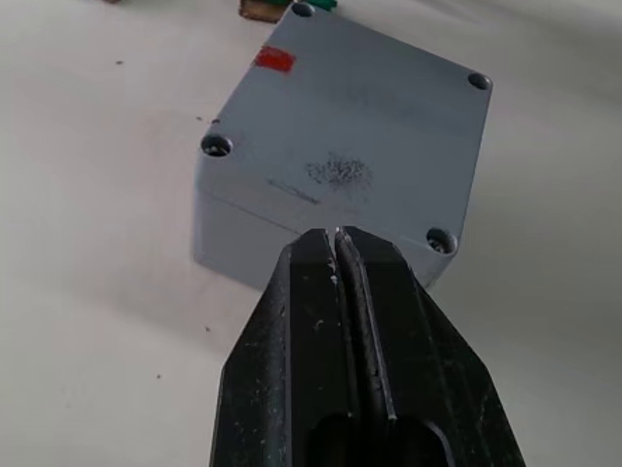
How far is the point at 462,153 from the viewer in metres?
0.158

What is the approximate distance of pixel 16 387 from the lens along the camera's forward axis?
0.496 feet

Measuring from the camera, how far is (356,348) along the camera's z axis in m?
0.070

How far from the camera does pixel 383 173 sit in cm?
14.8

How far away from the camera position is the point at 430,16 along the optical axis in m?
0.293

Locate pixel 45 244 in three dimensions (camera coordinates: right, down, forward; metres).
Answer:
(-0.087, 0.004, 0.176)

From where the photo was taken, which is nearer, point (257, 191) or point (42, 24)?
point (257, 191)

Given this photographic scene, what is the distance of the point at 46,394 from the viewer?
153mm

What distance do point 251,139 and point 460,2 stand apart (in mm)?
215

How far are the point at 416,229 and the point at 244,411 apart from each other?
89 millimetres

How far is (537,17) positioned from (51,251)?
0.287m

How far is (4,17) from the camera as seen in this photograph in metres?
0.225

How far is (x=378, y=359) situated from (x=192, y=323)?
4.70 inches

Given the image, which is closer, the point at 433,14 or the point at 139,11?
the point at 139,11

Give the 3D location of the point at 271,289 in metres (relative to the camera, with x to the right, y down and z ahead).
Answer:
(-0.006, 0.008, 0.079)

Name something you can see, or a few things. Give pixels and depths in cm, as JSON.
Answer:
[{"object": "lid", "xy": [370, 126], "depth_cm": 15.6}, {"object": "box", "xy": [342, 171], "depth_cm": 14.6}]

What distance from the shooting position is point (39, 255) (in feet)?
0.568

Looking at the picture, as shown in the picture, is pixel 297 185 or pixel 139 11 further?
pixel 139 11
